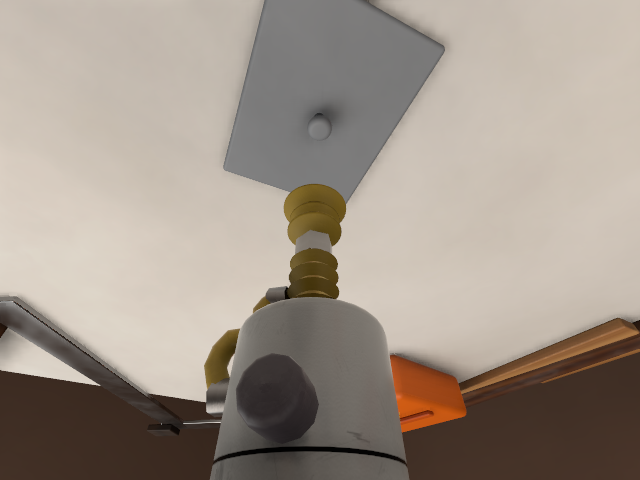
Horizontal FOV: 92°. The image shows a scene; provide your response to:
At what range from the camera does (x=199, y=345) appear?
0.479 m

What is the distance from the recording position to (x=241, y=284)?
1.193 ft

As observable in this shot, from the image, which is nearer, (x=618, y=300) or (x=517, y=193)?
(x=517, y=193)

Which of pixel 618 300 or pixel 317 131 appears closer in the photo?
pixel 317 131

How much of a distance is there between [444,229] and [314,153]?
6.02 inches

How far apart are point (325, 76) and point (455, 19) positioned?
80 mm

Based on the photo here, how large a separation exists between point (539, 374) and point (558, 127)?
0.496 m

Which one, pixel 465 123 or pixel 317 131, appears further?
pixel 465 123

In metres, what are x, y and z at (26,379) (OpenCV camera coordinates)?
(-0.981, 0.466, 1.039)

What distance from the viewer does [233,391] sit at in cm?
6.5

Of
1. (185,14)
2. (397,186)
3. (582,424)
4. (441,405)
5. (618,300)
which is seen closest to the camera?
(185,14)

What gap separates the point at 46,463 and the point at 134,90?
1301 millimetres

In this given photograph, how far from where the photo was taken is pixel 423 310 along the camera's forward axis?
412mm

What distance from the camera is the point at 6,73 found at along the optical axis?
0.195 metres

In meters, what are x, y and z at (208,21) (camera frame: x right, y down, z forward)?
(-0.063, -0.124, 0.177)

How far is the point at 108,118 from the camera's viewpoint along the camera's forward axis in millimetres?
217

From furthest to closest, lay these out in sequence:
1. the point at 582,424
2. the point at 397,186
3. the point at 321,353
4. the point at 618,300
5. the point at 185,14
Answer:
the point at 582,424 > the point at 618,300 > the point at 397,186 > the point at 185,14 > the point at 321,353

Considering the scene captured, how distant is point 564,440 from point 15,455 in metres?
1.474

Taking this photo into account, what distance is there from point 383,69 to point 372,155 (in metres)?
0.060

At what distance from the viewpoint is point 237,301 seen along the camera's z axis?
390mm

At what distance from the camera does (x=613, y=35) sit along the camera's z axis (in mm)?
185

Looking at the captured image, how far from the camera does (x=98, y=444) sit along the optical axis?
1.042 metres

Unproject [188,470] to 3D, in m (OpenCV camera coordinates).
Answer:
(-0.479, 0.839, 1.131)
